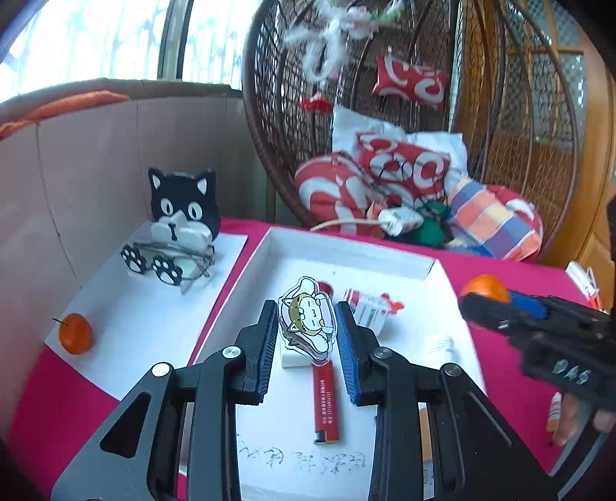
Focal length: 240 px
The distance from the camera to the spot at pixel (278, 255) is 34 cm.
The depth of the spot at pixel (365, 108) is 82 cm.
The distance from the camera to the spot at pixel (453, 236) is 56 cm.
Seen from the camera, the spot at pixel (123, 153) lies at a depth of 26 cm.
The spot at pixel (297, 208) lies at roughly 42 cm from the camera.
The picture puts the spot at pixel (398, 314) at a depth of 27 cm.
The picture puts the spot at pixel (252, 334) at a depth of 9 cm.
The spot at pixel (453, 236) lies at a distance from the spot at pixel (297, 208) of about 45 cm.
